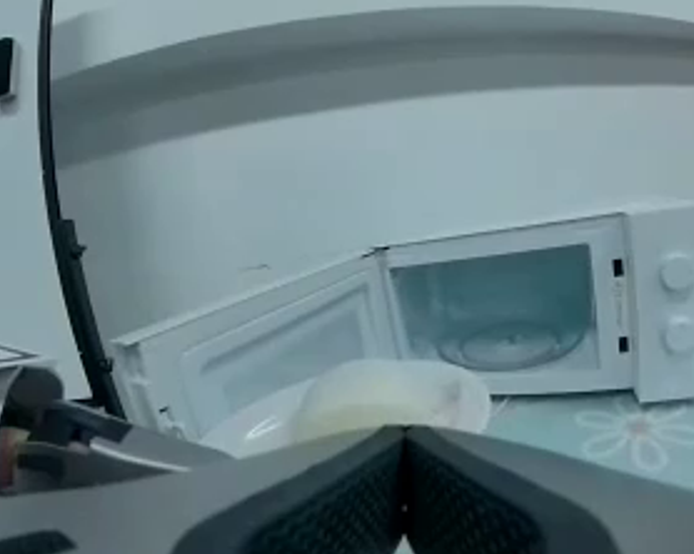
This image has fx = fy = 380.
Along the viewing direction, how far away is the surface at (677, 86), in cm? Its depth is about 86.6 cm.
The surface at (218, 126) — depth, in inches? Close to 33.8 in.
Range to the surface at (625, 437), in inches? About 14.2 in.
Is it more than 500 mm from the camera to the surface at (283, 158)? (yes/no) yes
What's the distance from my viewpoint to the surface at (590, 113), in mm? Depth: 879 mm.
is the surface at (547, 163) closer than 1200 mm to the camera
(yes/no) yes
